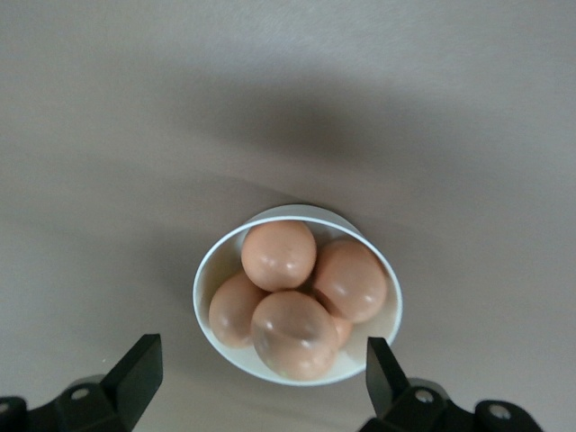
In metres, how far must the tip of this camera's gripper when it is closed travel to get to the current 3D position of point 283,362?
0.02

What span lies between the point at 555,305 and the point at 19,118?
36.9 centimetres

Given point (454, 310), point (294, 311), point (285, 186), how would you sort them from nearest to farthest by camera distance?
point (294, 311)
point (285, 186)
point (454, 310)

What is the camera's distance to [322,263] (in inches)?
7.68

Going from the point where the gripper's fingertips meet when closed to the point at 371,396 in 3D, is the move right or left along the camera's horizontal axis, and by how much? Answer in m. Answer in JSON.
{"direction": "right", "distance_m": 0.043}

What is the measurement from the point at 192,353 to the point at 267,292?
123mm

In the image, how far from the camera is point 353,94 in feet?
0.62

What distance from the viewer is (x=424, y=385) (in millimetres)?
109

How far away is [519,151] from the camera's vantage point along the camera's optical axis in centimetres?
19.7

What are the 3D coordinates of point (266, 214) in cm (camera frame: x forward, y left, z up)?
(19.1, 1.3, 0.2)

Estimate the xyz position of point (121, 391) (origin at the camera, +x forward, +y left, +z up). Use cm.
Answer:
(11.4, 5.6, -5.8)

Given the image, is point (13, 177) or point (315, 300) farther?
point (13, 177)

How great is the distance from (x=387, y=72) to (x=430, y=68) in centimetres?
2.2

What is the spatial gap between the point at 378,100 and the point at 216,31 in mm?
94

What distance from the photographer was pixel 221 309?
0.649ft

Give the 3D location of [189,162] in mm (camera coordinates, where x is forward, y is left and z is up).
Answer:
(214, 62, 34)

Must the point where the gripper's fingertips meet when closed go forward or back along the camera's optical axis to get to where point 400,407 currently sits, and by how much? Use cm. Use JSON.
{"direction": "back", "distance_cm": 6.4}

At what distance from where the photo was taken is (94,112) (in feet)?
0.68

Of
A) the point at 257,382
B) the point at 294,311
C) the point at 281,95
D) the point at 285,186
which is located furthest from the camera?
the point at 257,382

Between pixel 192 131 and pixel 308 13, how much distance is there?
9.1 cm

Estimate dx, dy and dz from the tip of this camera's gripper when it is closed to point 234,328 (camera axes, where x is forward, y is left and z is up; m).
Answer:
(0.034, 0.021, -0.003)

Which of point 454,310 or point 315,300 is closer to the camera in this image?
point 315,300

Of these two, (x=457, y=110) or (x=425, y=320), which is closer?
(x=457, y=110)

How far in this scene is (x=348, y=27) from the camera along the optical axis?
0.582 feet

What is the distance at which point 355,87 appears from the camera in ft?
0.62

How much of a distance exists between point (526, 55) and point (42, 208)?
30.5cm

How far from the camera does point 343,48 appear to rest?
0.18 metres
